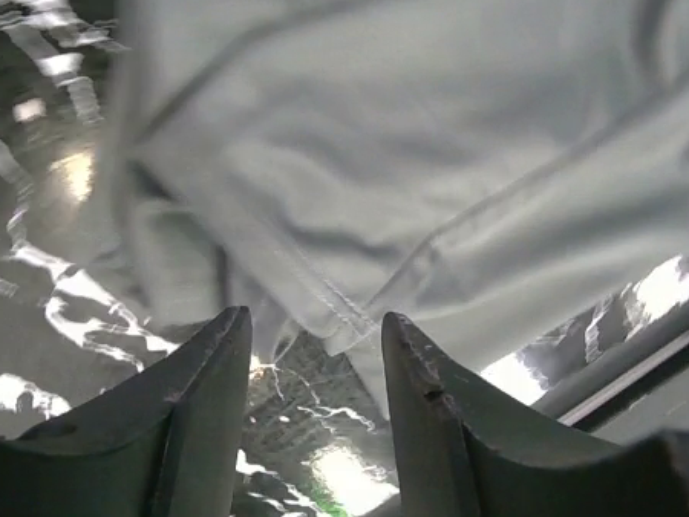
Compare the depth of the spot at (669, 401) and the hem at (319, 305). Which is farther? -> the spot at (669, 401)
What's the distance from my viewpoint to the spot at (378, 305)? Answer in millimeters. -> around 280 millimeters
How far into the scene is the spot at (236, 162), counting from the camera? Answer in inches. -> around 9.4 inches
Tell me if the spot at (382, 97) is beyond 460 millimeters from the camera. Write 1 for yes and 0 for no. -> 0
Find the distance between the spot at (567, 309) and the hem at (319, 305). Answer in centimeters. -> around 13.1 centimeters
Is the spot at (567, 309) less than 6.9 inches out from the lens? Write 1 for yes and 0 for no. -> 0
